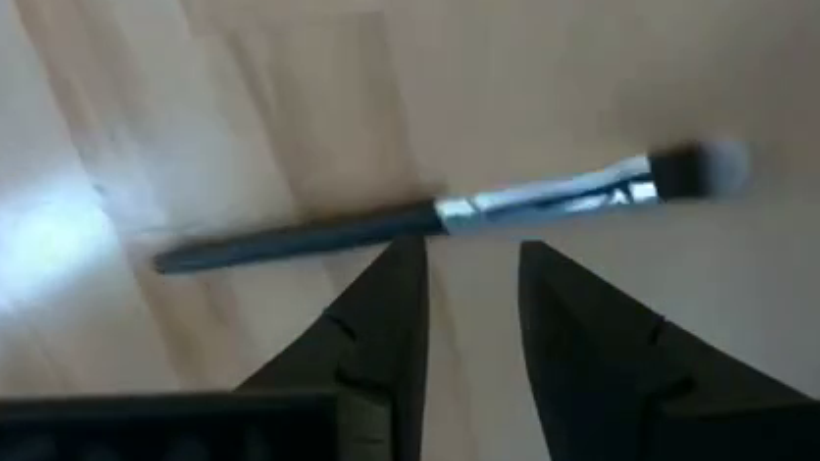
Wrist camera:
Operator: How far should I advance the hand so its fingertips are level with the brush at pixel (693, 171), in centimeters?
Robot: 0.9 cm
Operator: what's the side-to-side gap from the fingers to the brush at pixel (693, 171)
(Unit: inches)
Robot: right: 1.5 in
